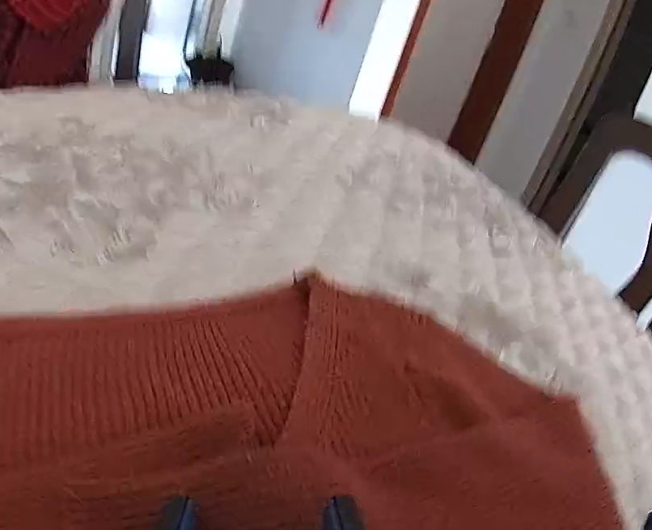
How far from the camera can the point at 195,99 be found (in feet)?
1.489

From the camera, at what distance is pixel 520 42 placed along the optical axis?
8.329 ft

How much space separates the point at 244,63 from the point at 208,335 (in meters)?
3.292

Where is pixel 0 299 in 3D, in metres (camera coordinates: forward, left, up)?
(0.175, 0.134, -0.008)

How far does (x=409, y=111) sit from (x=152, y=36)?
8.577ft

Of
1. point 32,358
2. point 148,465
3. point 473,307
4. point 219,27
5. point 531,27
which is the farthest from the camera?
point 219,27

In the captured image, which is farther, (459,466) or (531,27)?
(531,27)

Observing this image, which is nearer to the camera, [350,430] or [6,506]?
[6,506]

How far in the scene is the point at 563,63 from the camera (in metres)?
2.456

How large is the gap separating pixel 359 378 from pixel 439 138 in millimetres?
2956

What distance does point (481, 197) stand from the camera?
0.475 metres

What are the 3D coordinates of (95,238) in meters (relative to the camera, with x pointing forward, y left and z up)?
(0.228, 0.112, 0.017)

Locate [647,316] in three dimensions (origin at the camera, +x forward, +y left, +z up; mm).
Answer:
(551, -419, -40)

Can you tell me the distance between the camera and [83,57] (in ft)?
1.960

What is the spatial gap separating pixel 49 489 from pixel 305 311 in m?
0.130

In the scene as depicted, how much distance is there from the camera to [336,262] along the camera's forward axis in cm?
27.6

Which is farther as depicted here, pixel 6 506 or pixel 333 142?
pixel 333 142

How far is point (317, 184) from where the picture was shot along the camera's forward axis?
36.0cm

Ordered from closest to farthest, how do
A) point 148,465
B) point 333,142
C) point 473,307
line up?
point 148,465
point 473,307
point 333,142

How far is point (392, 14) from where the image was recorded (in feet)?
6.867

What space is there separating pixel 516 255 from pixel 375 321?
0.702 ft

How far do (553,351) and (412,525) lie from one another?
7.39 inches

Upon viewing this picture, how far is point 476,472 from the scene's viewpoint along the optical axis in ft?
0.535
